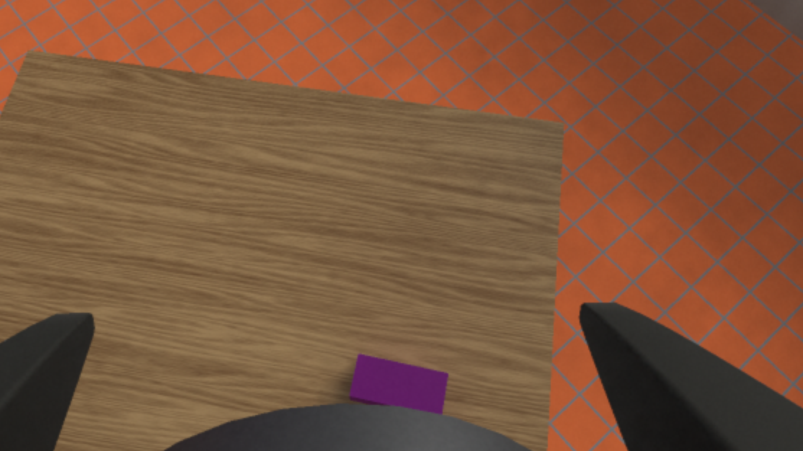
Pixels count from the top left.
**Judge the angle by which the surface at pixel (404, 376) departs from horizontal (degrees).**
0 deg.

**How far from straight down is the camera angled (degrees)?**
20 deg.

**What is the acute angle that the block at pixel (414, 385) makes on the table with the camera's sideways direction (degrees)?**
11 deg.

